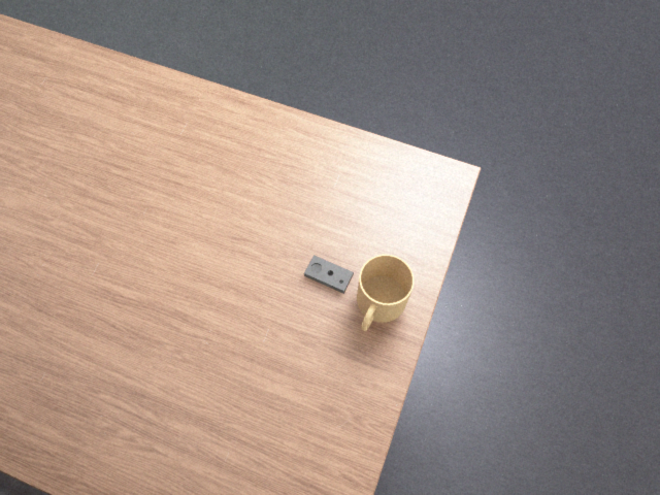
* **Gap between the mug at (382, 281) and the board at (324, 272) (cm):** 1.9
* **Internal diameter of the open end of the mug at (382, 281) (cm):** 8.3
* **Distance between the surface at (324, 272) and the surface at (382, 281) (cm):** 10.3
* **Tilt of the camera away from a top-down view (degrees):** 26
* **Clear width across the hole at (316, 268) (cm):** 2.0
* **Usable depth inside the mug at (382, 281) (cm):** 8.3
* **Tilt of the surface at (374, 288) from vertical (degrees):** 90
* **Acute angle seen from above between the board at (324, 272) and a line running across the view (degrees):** 25
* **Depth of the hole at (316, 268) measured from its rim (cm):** 0.5
